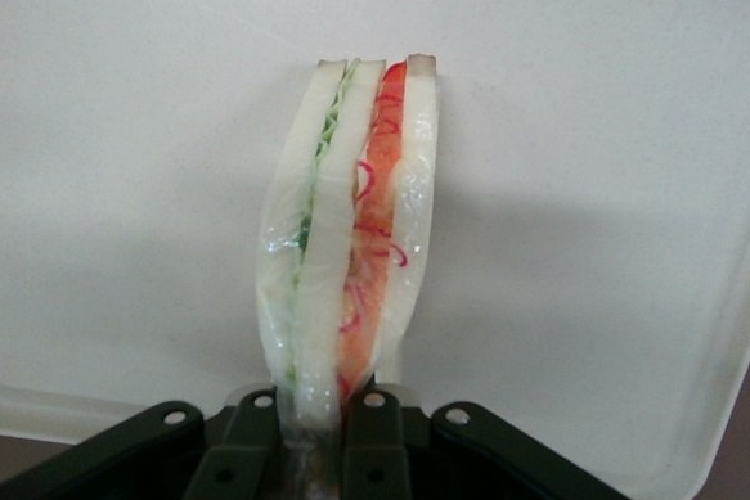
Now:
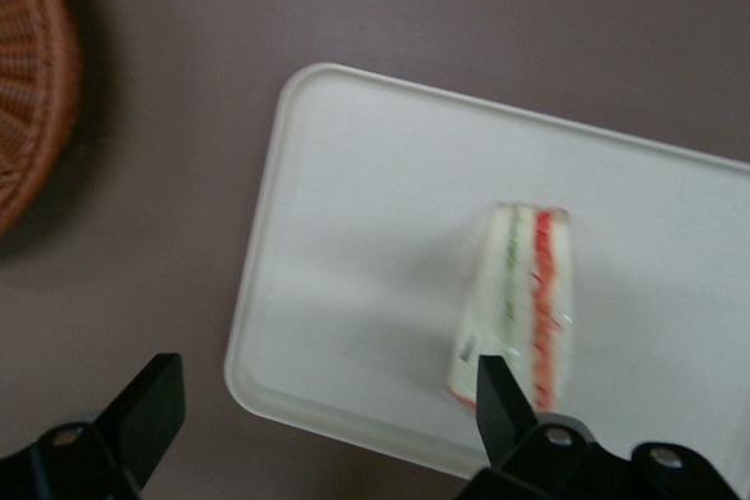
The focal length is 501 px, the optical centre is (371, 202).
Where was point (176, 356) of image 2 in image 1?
on the gripper
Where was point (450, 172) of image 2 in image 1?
[238, 3]
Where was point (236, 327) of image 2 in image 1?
out of view
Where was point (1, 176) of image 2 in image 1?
out of view
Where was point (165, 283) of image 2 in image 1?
out of view
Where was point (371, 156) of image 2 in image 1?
out of view
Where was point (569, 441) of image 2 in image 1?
on the gripper
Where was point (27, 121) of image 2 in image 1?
out of view
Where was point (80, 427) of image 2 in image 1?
on the gripper
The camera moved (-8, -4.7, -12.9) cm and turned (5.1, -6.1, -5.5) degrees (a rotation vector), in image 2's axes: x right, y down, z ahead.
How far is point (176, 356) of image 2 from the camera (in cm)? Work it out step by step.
Match in image 1: it moves with the camera, so can't triangulate
Depth by eye ≈ 14.5 cm
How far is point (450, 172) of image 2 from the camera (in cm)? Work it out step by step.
Match in image 1: (238, 3)
Lens distortion: small
Corrected for the turn = (238, 3) rotated by (-5.1, 6.1, 5.5) degrees = (313, 48)
Parallax in x = 313 - 450 = -137 px
Pixels from centre = 313 - 371 = -58 px
Depth = (focal length · move right - pixels from centre · move ahead) / parallax = (501 · (-8) - (-58) · (-12.9)) / (-137) = (-4008 - 748.2) / (-137) = -4756.2 / (-137) = 34.7 cm
